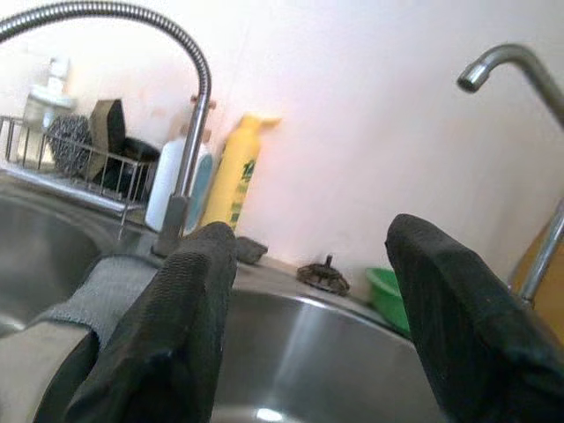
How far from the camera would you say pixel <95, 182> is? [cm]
49.3
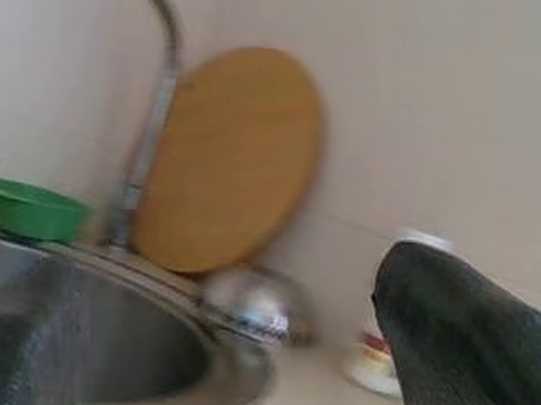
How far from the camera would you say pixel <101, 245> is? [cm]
80.9
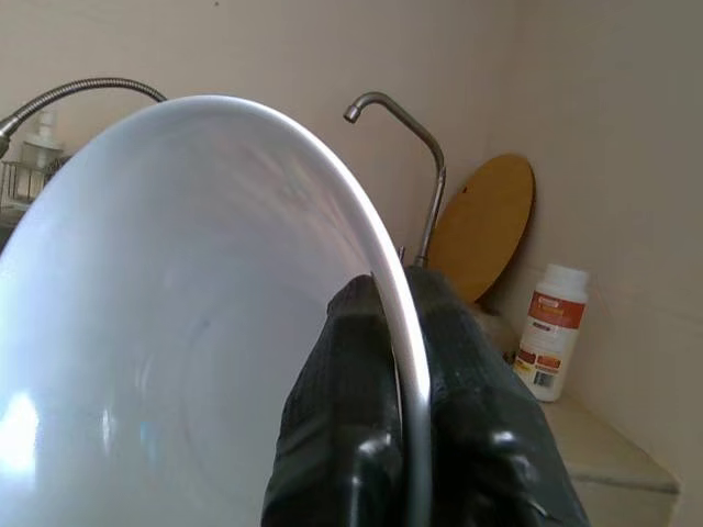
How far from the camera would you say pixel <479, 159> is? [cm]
90.1
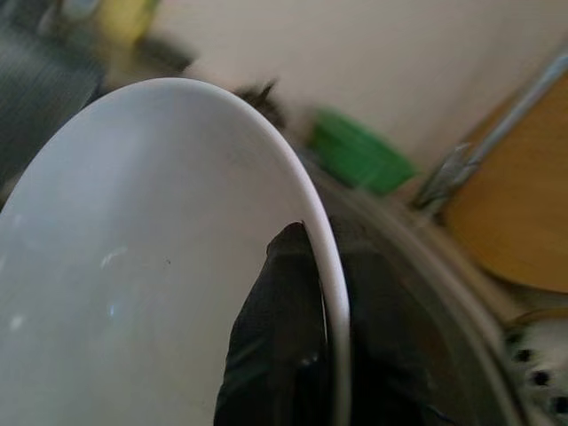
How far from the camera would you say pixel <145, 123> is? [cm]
12.0
